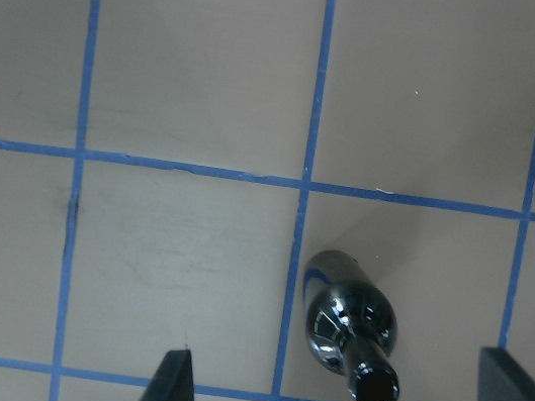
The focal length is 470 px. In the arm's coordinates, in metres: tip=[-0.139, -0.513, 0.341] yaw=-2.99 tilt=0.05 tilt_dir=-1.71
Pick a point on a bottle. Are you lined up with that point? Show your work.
Bottle: pixel (350, 315)
Spot straight below the gripper: (303, 225)
Gap right in the image ≈ 0.029 m
Gap up in the image ≈ -0.044 m
Image right, in the arm's axes = (cos(yaw), sin(yaw)) = (cos(-2.99), sin(-2.99)) = (-0.989, -0.151)
Image up, in the arm's axes = (-sin(yaw), cos(yaw)) = (0.151, -0.989)
Move = gap right · image right + gap up · image up = 0.029 · (-0.989, -0.151) + (-0.044) · (0.151, -0.989) = (-0.035, 0.039) m
Target = tip + move = (-0.139, -0.513) + (-0.035, 0.039) = (-0.174, -0.474) m
Distance to move = √((-0.035)² + 0.039²) = 0.052 m
Lined up (within 0.02 m)? 0.052 ≥ 0.02, so no
